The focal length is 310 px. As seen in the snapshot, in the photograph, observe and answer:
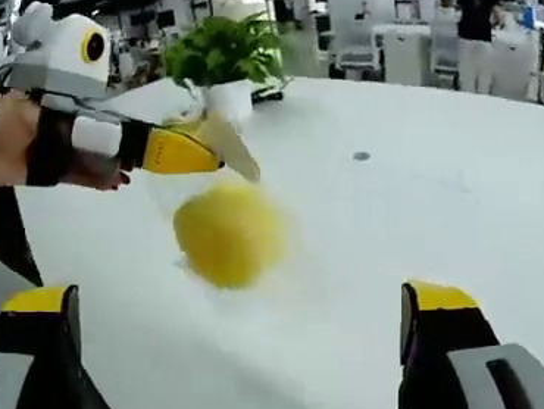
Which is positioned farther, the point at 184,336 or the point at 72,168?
the point at 184,336

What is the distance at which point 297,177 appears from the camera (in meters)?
0.592

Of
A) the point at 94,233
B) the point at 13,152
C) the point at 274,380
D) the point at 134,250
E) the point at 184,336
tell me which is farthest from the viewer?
the point at 94,233

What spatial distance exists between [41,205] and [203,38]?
62.0 cm

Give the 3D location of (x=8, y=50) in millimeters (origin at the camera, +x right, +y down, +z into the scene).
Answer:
(-1916, -1037, 1423)

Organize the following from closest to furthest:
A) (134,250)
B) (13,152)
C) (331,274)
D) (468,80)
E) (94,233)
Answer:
(13,152) → (331,274) → (134,250) → (94,233) → (468,80)

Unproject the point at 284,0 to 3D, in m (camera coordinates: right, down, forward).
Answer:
(0.318, -3.718, 4.822)

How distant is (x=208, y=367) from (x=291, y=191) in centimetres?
34.2

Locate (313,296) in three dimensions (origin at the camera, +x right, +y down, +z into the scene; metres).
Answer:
(0.051, 0.111, 0.360)

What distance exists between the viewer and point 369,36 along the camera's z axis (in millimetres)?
2946

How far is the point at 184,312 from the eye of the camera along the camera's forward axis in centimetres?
35.9

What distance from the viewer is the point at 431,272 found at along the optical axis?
35.2 centimetres

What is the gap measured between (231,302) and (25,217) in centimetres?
59.2

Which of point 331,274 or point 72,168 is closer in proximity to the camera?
point 72,168

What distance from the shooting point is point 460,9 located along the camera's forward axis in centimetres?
194.8

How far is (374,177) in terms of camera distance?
0.552m

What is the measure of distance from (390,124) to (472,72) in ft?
7.541

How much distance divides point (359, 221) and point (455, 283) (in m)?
0.179

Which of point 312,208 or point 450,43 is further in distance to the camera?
point 450,43

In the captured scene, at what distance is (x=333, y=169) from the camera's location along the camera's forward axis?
0.599m

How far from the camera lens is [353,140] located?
0.692m

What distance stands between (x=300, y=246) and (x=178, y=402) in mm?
263

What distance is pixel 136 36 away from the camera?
15.728ft
